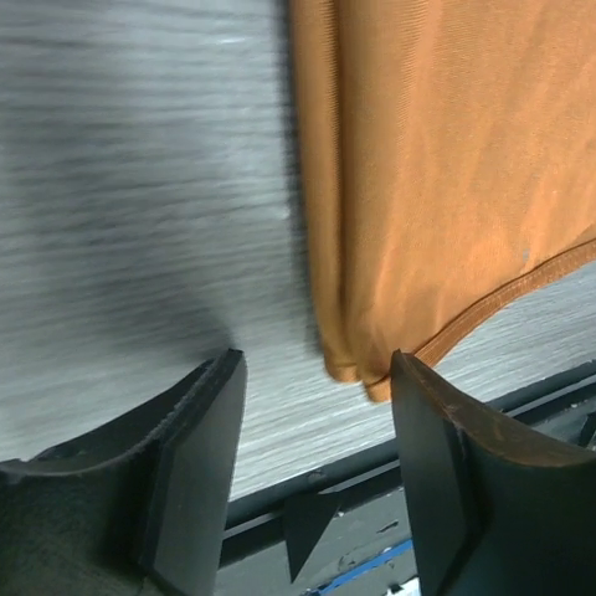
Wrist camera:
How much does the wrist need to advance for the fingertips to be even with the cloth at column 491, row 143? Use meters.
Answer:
Along the tool axis, the cloth at column 491, row 143 sits beyond the tool tip by 0.062m.
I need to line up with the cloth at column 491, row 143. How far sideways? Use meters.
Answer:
The horizontal offset in the image from the tool tip to the cloth at column 491, row 143 is 0.059m right.
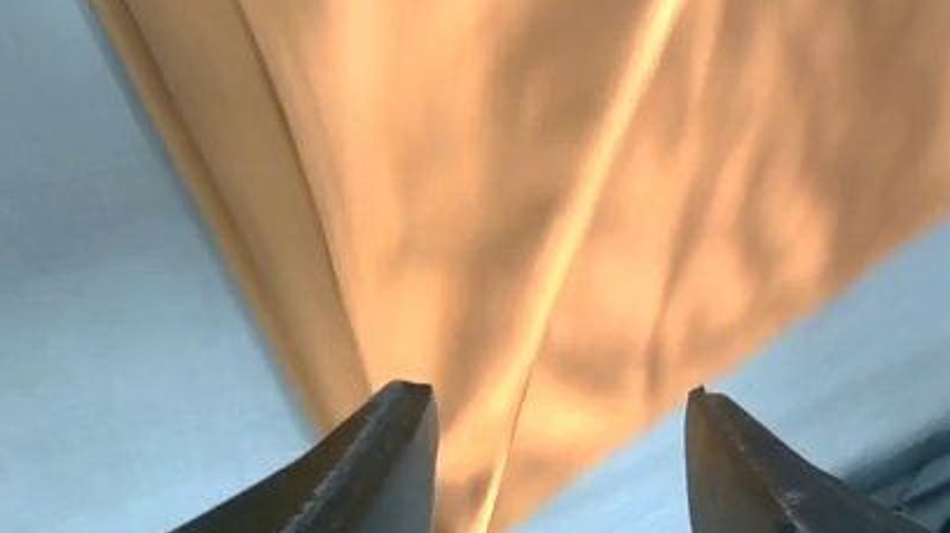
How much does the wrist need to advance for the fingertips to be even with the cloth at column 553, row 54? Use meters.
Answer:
Along the tool axis, the cloth at column 553, row 54 sits beyond the tool tip by 0.098m.
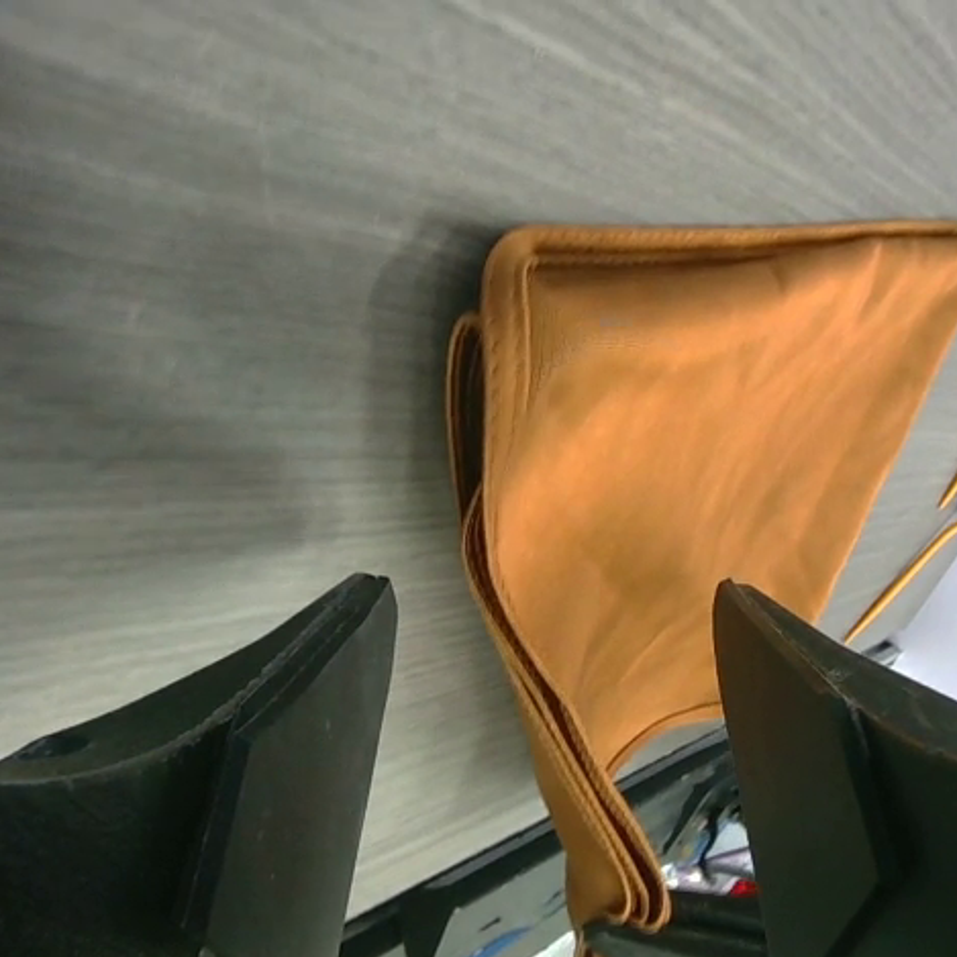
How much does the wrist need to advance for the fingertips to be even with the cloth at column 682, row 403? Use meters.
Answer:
Along the tool axis, the cloth at column 682, row 403 sits beyond the tool tip by 0.074m.
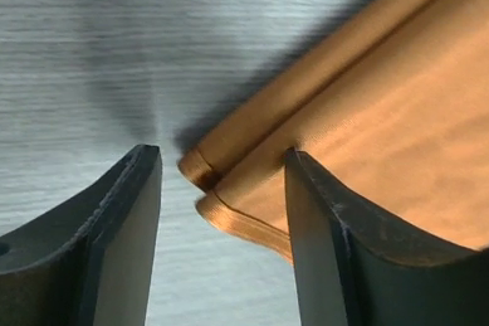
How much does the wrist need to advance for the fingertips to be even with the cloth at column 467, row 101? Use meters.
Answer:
Along the tool axis, the cloth at column 467, row 101 sits beyond the tool tip by 0.031m.
